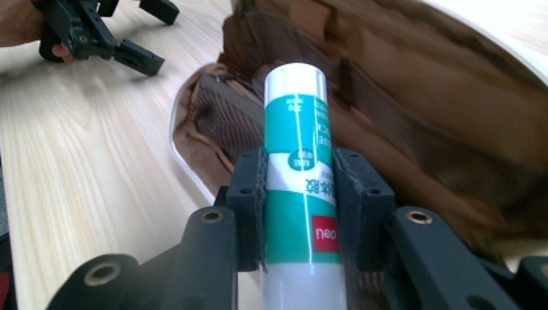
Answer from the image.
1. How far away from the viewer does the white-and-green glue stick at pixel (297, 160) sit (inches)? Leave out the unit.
3.6
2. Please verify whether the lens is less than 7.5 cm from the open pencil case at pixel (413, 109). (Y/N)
N.
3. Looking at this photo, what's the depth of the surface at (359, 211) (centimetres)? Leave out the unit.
7.5
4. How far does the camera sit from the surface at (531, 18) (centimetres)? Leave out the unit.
29.1
